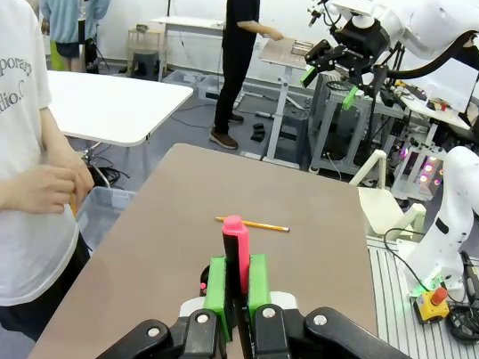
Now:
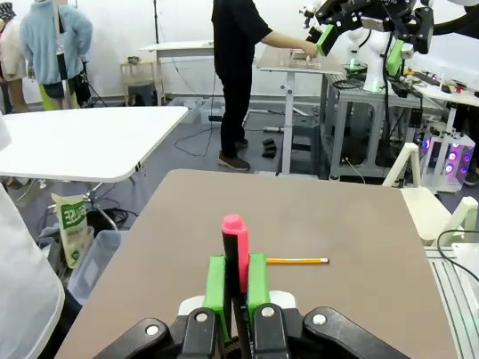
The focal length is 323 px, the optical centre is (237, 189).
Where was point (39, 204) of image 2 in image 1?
hidden
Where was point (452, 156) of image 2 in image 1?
[428, 167]
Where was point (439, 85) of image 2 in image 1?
[425, 100]
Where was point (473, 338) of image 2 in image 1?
[399, 317]
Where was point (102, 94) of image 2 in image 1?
[106, 56]
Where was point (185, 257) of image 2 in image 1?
[184, 213]
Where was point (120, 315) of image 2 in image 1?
[133, 248]
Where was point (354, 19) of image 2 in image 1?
[331, 63]
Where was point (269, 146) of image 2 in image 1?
[258, 130]
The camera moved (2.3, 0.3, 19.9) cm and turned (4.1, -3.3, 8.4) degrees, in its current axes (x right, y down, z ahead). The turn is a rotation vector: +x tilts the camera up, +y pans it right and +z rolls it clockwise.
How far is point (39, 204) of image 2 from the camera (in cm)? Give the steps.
Match in image 1: hidden, so can't triangulate
Depth by eye ≈ 239.2 cm
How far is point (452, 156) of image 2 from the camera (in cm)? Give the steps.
Match in image 1: (428, 167)
Lens distortion: too large to triangulate
Depth by eye ≈ 235.8 cm
